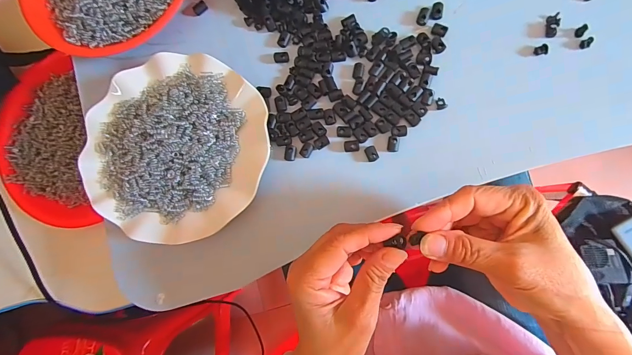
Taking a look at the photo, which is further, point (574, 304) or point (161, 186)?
point (161, 186)

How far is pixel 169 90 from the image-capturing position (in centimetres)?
31.3

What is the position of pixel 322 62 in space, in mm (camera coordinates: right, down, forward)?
(7, -117, 313)

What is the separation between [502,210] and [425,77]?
152 millimetres

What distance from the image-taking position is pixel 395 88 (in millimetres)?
299

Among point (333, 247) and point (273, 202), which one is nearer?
point (333, 247)

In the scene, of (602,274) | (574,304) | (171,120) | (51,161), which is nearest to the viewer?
(574,304)

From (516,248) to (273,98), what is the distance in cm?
24.9

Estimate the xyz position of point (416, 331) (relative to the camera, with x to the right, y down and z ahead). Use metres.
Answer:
(0.115, 0.175, 0.346)

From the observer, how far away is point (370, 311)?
0.21 meters

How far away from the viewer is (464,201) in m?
0.21

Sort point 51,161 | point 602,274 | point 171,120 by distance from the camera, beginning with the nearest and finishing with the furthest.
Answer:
point 171,120
point 51,161
point 602,274

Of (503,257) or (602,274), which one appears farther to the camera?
(602,274)

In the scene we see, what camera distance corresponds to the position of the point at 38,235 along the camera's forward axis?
37.9 cm

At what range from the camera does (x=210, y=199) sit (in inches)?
11.94

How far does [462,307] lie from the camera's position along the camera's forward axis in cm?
35.7

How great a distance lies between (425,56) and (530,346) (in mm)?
318

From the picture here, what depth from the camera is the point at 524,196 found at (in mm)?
203

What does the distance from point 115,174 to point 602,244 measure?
746mm

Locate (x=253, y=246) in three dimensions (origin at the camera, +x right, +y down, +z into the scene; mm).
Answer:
(-64, 71, 321)

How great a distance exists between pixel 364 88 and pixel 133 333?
648mm

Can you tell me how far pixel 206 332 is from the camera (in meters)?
1.09

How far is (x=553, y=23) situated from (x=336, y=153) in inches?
9.39
